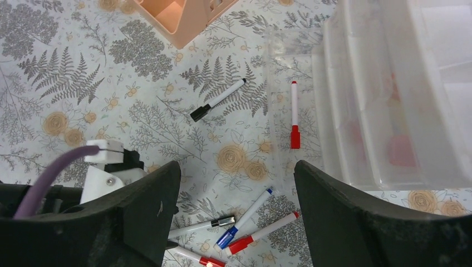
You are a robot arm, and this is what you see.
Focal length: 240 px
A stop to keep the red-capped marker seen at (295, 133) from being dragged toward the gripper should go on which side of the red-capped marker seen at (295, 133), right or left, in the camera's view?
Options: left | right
left
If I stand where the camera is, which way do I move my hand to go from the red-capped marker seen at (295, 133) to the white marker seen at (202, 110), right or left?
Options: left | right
left
